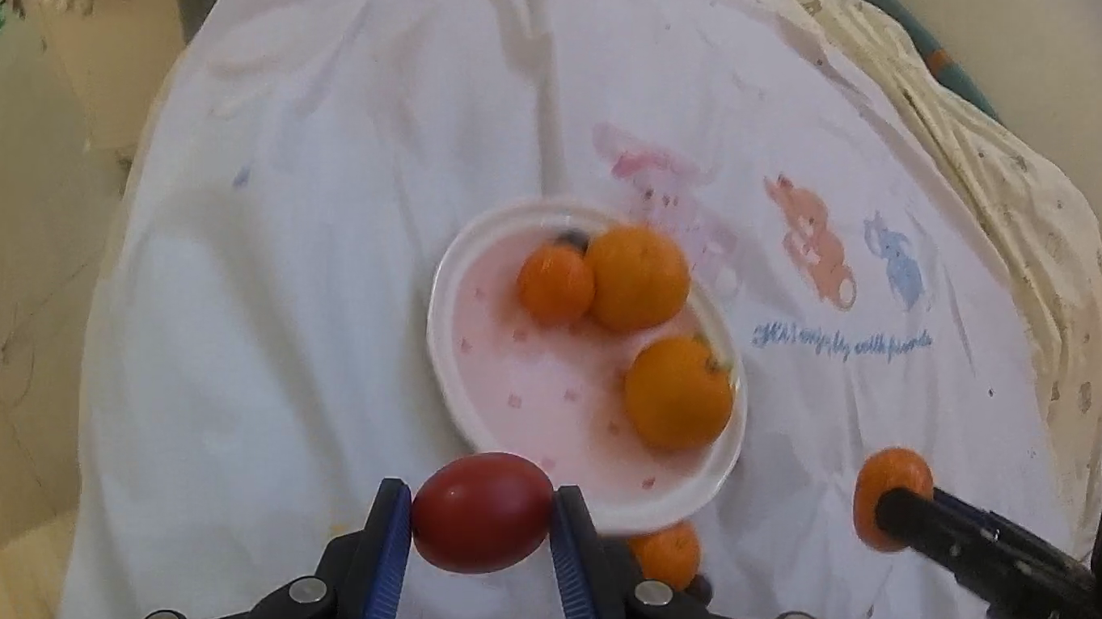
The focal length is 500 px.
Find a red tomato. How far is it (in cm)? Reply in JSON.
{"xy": [482, 511], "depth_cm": 11.0}
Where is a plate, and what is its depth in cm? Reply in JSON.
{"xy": [522, 388], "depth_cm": 26.2}
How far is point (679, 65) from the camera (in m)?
0.416
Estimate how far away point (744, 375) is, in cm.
28.3
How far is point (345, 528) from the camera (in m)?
0.196
